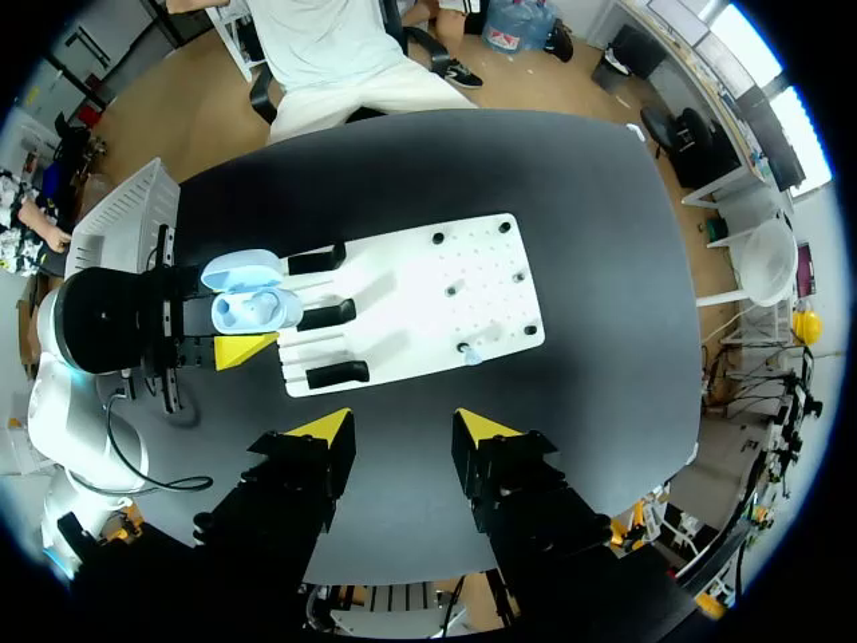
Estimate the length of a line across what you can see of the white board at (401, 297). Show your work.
True span ≈ 15.7 cm
Endpoints: (388, 233), (418, 375)
Span in the image = √((418 − 388)² + (375 − 233)²) = 145 px
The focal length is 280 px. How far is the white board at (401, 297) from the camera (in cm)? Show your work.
Distance from the camera = focal length × true span / span in the image = 280 × 15.7 / 145 = 30.3 cm
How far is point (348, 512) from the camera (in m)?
0.28
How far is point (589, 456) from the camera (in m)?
0.29
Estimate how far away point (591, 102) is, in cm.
116.6
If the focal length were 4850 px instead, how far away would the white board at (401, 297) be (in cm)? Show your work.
Distance from the camera = focal length × true span / span in the image = 4850 × 15.7 / 145 = 525.1 cm
